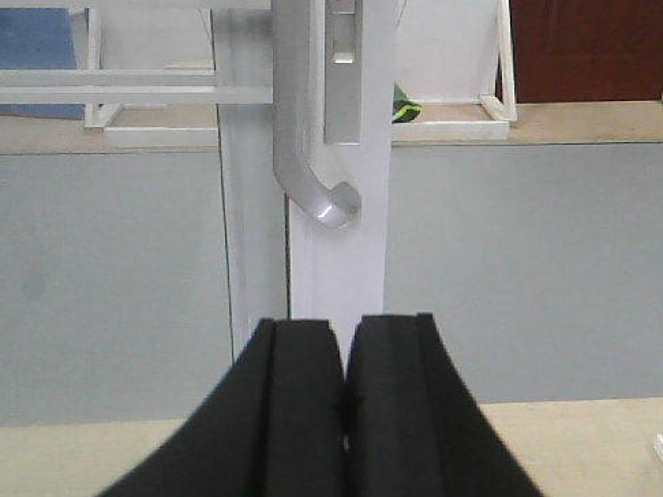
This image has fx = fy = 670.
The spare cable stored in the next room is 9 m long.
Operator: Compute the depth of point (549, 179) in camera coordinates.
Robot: 245.8 centimetres.
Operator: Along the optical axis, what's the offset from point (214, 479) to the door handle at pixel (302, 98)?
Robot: 34.8 centimetres.
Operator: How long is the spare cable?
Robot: The spare cable is 9 m long.
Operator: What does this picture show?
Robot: It shows a dark gripper in front of a light-coloured door with a silver handle and grey lower panels.
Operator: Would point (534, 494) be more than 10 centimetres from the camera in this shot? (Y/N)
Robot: N.
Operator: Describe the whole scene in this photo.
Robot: A dark two-fingered gripper points toward a light-coloured door with a large silver handle that curves at its lower end. The door has big grey panels below, and behind its upper part are white frames, a blue area on the left and a dark reddish-brown area on the right. A pale floor runs along the bottom.
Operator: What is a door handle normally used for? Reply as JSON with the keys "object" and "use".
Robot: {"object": "door handle", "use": "opening and closing a door"}
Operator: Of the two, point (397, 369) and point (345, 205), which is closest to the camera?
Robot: Point (397, 369).
